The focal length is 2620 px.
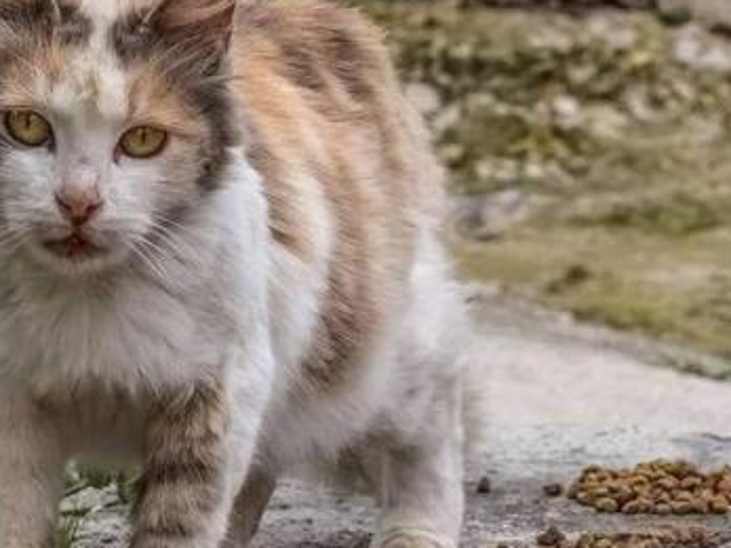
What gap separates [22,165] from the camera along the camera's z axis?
3.80 metres

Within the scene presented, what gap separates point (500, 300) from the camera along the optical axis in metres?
9.77

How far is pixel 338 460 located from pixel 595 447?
4.78ft

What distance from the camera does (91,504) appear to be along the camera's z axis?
544cm

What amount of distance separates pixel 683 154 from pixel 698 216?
0.55 meters

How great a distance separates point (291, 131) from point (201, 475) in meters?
0.74

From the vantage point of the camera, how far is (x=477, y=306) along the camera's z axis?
31.2 ft

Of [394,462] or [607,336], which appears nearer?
[394,462]

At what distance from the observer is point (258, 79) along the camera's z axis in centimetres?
451

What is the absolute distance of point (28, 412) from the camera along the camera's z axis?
404 centimetres

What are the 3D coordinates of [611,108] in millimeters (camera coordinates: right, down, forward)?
(1067, -716, 11347)

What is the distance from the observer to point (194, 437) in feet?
13.2

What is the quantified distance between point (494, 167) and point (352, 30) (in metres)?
6.00

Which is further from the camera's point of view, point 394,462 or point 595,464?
point 595,464

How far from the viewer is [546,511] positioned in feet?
18.0

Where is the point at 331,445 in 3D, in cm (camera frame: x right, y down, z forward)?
(-6, 31, 468)

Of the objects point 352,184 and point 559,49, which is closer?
point 352,184

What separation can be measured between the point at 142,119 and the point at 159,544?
67 cm

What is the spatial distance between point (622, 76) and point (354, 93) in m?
6.74

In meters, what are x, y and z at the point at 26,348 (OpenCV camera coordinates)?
(-0.51, 0.11, 3.96)

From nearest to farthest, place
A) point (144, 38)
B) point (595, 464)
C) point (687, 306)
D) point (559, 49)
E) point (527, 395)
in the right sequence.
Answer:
point (144, 38) < point (595, 464) < point (527, 395) < point (687, 306) < point (559, 49)

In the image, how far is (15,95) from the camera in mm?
3827

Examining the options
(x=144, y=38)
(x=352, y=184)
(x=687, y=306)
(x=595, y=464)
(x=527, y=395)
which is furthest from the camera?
(x=687, y=306)
